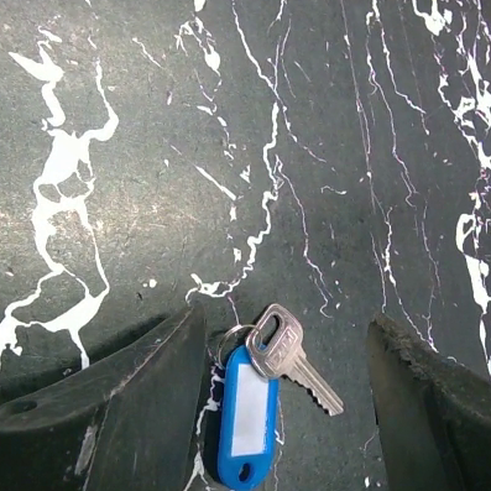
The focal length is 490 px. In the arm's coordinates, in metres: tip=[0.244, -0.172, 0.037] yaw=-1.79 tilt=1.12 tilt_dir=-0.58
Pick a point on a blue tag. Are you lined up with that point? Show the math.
Blue tag: at (250, 406)
Going straight down, the gripper lands at: (243, 323)
Gap right in the image ≈ 0.000 m
Gap up in the image ≈ -0.028 m
Image right, in the arm's axes = (cos(yaw), sin(yaw)) = (cos(-1.79), sin(-1.79)) = (-0.217, -0.976)
Image up, in the arm's axes = (-sin(yaw), cos(yaw)) = (0.976, -0.217)
Move = gap right * image right + gap up * image up = 0.000 * (-0.217, -0.976) + (-0.028) * (0.976, -0.217) = (-0.027, 0.006) m
New position = tip + move = (0.244, -0.172) + (-0.027, 0.006) = (0.217, -0.166) m
Distance to move = sqrt((-0.027)^2 + 0.006^2) = 0.028 m
Lined up (within 0.02 m)? 0.028 >= 0.02, so no
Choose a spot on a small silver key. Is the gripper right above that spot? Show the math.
Small silver key: at (277, 360)
Going straight down, the gripper lands at: (243, 323)
Gap right in the image ≈ 0.010 m
Gap up in the image ≈ -0.012 m
Image right, in the arm's axes = (cos(yaw), sin(yaw)) = (cos(-1.79), sin(-1.79)) = (-0.217, -0.976)
Image up, in the arm's axes = (-sin(yaw), cos(yaw)) = (0.976, -0.217)
Move = gap right * image right + gap up * image up = 0.010 * (-0.217, -0.976) + (-0.012) * (0.976, -0.217) = (-0.014, -0.007) m
New position = tip + move = (0.244, -0.172) + (-0.014, -0.007) = (0.230, -0.179) m
Distance to move = sqrt((-0.014)^2 + (-0.007)^2) = 0.016 m
Lined up (within 0.02 m)? 0.016 < 0.02, so yes
